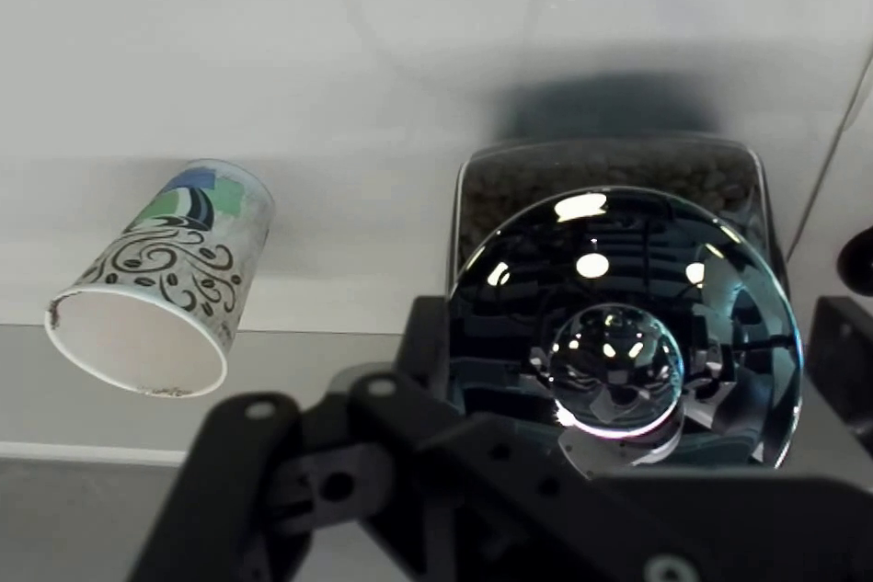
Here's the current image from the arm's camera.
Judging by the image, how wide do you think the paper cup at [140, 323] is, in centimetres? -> I'd put it at 7.6 cm.
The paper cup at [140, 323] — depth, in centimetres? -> Somewhere near 35.8 cm.
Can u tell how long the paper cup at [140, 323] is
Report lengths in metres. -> I'd say 0.131 m.
